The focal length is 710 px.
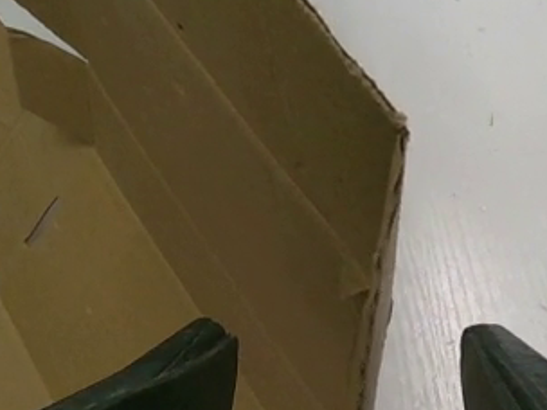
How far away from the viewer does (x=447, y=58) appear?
0.39 m

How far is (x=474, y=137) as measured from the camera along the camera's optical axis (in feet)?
1.18

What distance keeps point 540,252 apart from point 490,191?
4.1cm

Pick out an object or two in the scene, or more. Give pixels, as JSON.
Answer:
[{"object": "raised panel", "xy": [236, 132]}]

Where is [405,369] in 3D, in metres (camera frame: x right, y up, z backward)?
(0.059, -0.073, -0.305)

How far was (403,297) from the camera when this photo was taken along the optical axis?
1.061 ft

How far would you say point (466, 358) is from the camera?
0.437ft

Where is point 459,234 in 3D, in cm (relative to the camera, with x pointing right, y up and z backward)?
(9.0, -1.4, -33.5)

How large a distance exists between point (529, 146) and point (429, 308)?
0.341 ft

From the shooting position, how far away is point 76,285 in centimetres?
34.2

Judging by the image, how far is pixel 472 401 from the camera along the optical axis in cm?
12.7

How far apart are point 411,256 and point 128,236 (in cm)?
13.4

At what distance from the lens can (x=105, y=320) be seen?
1.090ft

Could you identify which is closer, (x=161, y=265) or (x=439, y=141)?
(x=161, y=265)

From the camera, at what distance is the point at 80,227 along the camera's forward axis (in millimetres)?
350

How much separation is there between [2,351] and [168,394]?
0.27 metres
